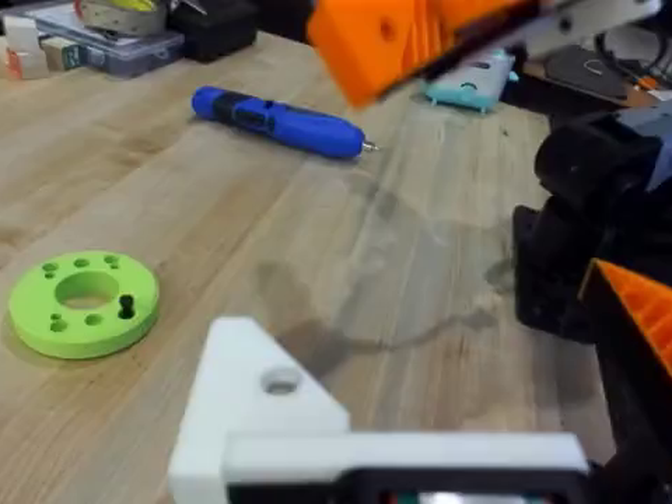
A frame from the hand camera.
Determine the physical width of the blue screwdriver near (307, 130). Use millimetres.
The blue screwdriver near (307, 130): about 41 millimetres.
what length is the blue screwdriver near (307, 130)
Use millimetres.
227 millimetres, roughly.
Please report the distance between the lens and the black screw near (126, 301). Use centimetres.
Somewhere near 33 centimetres.
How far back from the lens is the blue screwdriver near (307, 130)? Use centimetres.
It's about 57 centimetres away.
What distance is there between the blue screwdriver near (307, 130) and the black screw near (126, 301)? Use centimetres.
The distance is about 31 centimetres.
